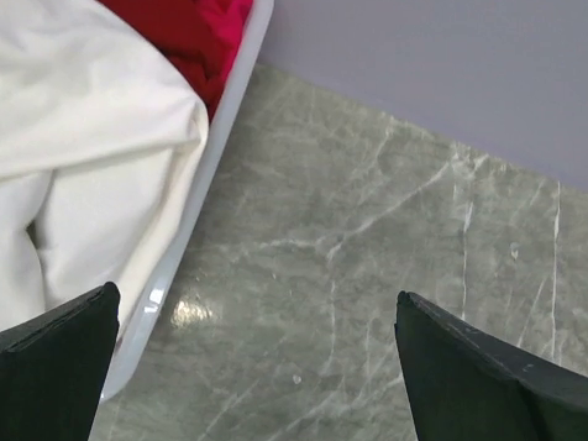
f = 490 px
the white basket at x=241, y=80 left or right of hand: Left
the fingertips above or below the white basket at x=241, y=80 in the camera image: Below
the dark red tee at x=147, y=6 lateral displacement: 9 cm left
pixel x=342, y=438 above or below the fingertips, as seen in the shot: Below
